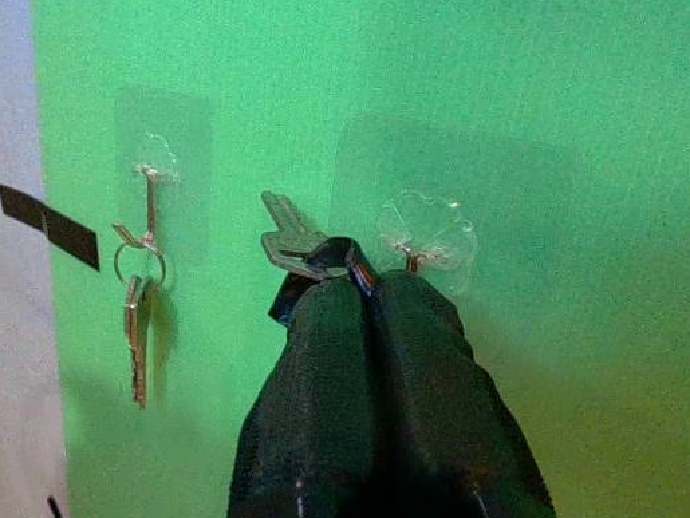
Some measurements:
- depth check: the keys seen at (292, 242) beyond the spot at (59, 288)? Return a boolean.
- False
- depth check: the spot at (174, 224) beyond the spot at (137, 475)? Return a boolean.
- False
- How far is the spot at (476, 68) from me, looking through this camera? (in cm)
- I'd say 10.2 centimetres.
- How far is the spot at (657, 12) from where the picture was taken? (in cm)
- Around 8.3 centimetres.
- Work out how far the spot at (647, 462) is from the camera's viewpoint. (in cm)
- Somewhere near 10.0 centimetres.
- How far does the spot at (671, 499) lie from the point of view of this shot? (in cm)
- The spot at (671, 499) sits about 9.9 centimetres away.
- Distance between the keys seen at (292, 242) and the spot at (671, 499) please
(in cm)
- Just about 8.9 centimetres.
